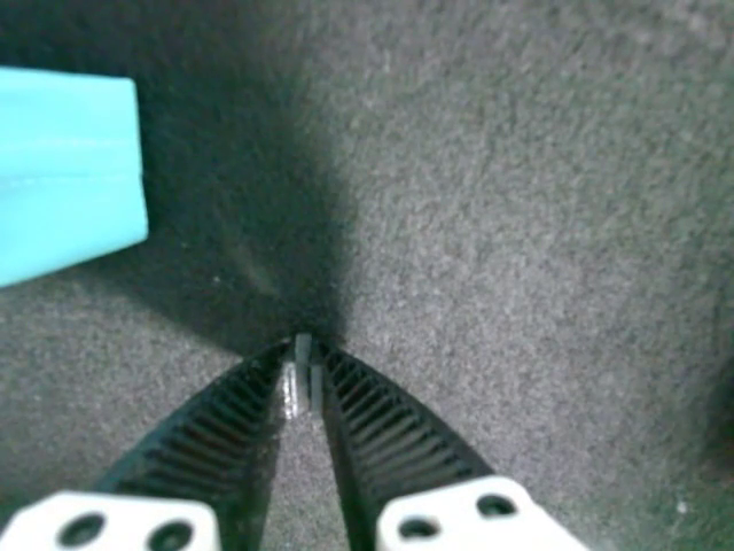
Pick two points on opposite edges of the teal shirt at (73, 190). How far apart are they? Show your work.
Real span ≈ 4.2 cm
Opposite edges: (73, 74), (73, 263)
Span in the image = 263 − 74 = 189 px
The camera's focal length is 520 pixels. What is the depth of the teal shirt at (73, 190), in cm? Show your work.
Distance = focal length × real span / span in the image = 520 × 4.2 / 189 = 11.6 cm
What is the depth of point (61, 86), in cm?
11.0
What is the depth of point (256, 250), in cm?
13.5
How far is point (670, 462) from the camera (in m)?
0.151
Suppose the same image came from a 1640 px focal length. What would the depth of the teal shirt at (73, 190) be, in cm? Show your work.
Distance = focal length × real span / span in the image = 1640 × 4.2 / 189 = 36.4 cm
